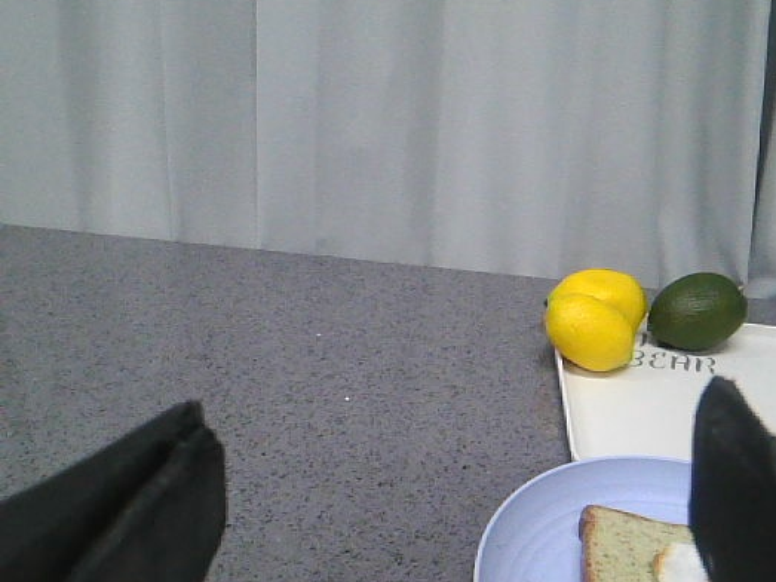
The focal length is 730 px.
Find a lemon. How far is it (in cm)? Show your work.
Position in the image: (588, 330)
Edge pixels: (545, 326), (633, 338)
Apparent span = sqrt((633 - 545)**2 + (338 - 326)**2) = 89 px
Real span ~ 7.1 cm
Distance from the camera = focal length * real span / apparent span = 730 * 7.1 / 89 = 58.2 cm
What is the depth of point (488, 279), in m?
0.771
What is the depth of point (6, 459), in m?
0.437
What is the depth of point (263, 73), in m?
0.700
